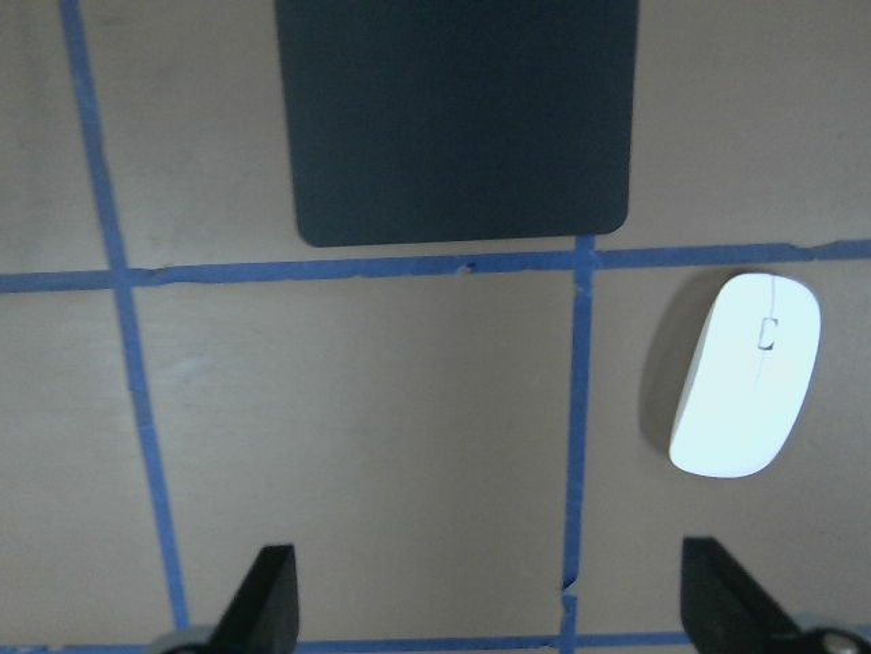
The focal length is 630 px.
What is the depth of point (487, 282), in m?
0.323
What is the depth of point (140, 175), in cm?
30.9
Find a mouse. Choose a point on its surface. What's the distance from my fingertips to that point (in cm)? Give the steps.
Where the fingertips would meet: at (484, 555), depth ≈ 16.0 cm
Mouse: at (749, 380), depth ≈ 31.4 cm
Ahead = object depth − fingertip depth = 31.4 − 16.0 = 15.4 cm
Right of the fingertips ≈ 14.2 cm
Down from the fingertips ≈ -3.1 cm
Straight-line distance = √(ahead² + right² + down²) = √(15.4² + 14.2² + (-3.1)²) = 21.2 cm
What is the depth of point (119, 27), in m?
0.289
